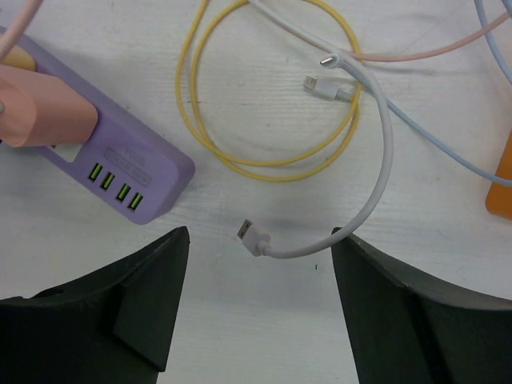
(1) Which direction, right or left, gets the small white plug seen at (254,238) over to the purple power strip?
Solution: left
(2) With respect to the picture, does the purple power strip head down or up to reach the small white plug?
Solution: down
